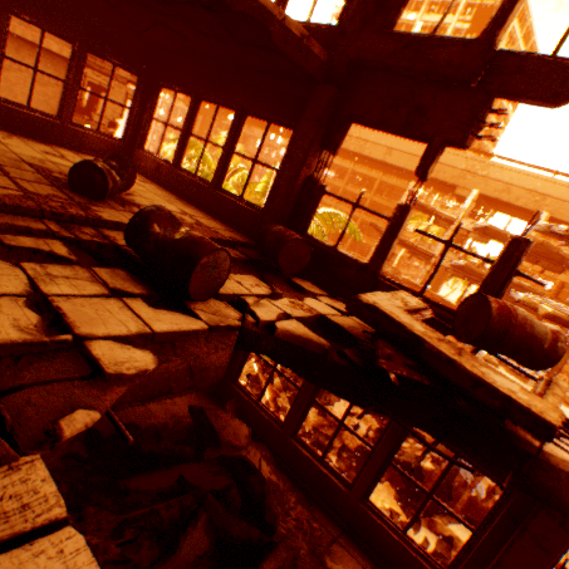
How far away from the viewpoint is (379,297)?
431 centimetres

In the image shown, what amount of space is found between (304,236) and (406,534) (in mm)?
4473

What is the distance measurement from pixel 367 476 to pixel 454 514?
1.13 metres

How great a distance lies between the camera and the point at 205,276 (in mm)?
3510

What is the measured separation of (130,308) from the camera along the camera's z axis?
9.66ft

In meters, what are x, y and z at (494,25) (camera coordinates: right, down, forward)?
(2.44, -3.04, 5.04)

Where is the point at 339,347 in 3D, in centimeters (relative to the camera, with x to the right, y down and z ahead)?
(55, 65, 418)

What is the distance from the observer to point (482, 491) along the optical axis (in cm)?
1867

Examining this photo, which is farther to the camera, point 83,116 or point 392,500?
point 83,116

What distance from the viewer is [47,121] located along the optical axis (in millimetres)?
7719

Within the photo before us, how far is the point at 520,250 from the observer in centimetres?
487

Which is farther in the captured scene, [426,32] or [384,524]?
[426,32]

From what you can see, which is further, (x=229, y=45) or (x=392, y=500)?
(x=392, y=500)

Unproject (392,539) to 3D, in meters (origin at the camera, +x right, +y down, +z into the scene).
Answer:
(1.44, 3.47, 5.54)

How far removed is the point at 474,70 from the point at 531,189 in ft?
121

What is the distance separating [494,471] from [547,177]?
1548 inches

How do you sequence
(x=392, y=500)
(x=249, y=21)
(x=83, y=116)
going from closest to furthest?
(x=249, y=21), (x=392, y=500), (x=83, y=116)

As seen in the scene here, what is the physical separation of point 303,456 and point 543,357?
3.72 meters

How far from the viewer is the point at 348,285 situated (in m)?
6.04

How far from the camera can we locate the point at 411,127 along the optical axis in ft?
18.4

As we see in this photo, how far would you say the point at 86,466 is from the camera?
13.9 feet

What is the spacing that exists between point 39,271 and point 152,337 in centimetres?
102

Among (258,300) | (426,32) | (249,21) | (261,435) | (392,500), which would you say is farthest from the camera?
(426,32)
